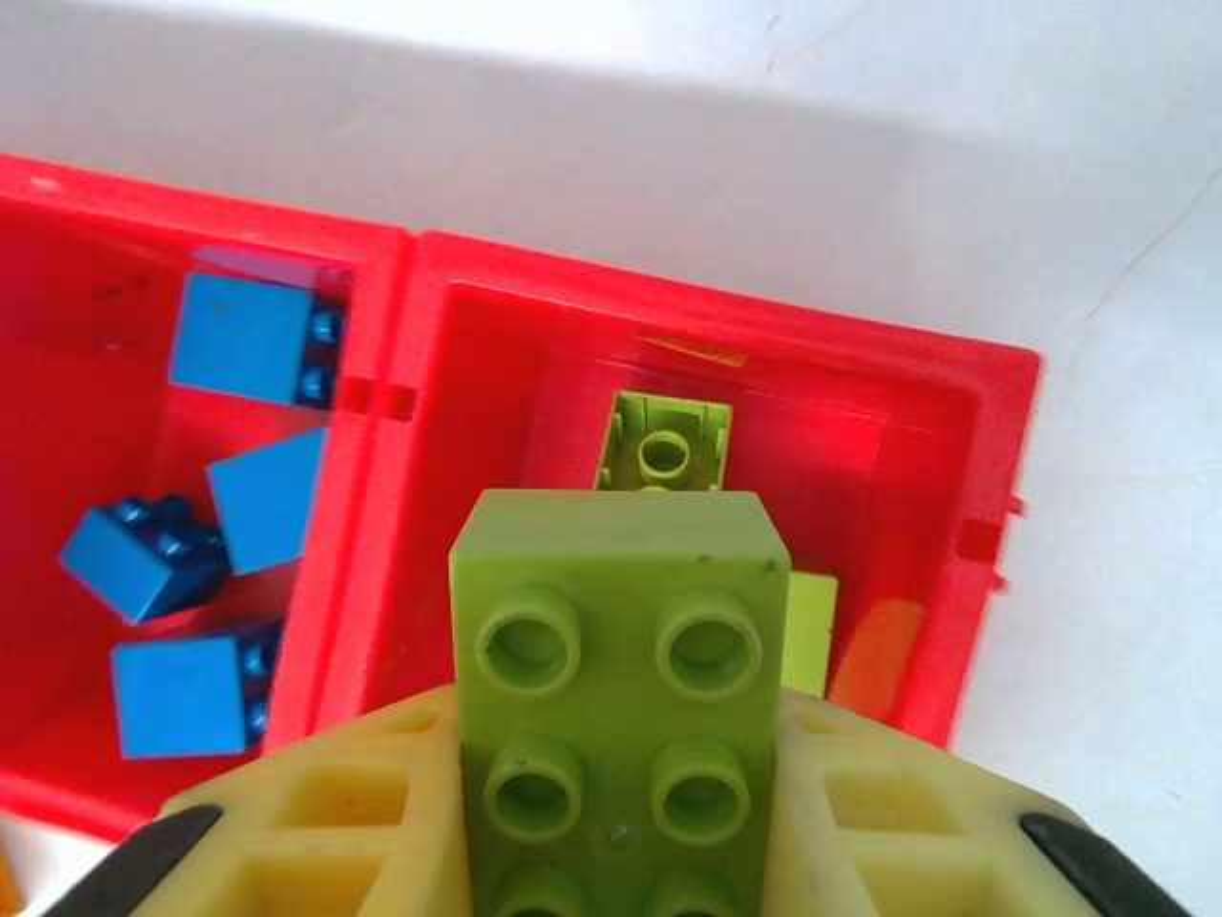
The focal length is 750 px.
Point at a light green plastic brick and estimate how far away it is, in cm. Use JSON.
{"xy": [621, 616], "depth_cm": 6.9}
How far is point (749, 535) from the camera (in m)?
0.072
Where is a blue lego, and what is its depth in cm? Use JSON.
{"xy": [149, 562], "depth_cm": 20.8}
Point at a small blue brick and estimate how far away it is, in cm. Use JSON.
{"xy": [260, 486], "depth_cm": 20.4}
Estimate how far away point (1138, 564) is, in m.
0.202
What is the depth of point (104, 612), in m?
0.236
